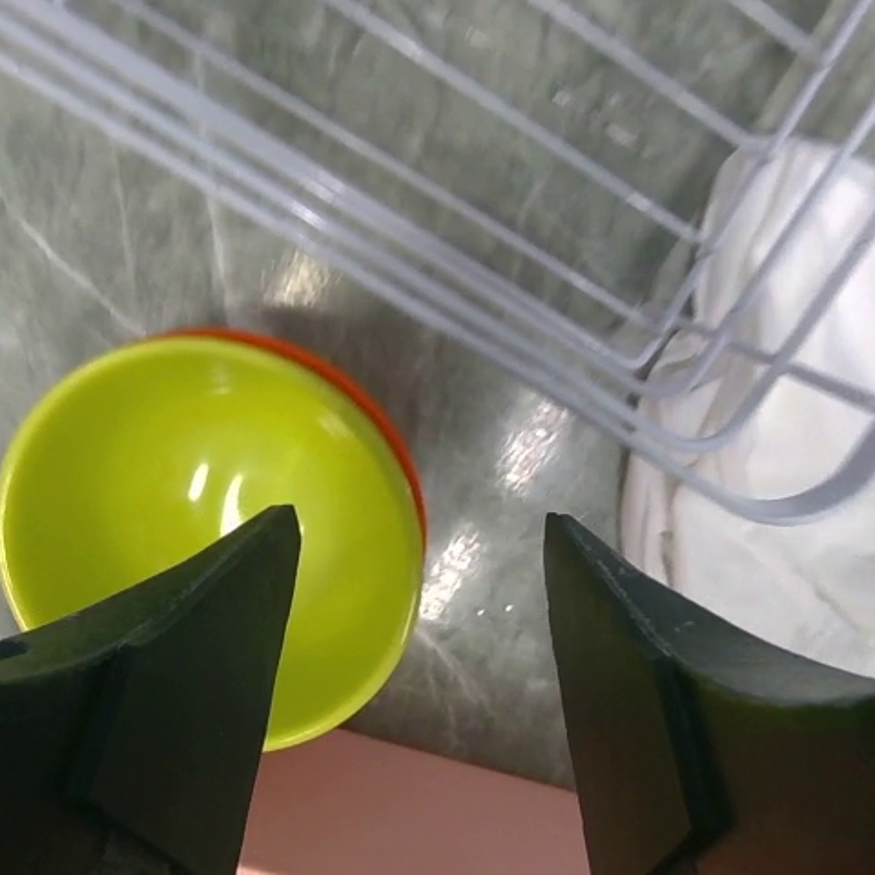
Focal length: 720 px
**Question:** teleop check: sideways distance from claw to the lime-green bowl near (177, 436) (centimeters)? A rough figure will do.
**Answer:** left by 7

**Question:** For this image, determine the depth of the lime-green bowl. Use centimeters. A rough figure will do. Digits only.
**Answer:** 21

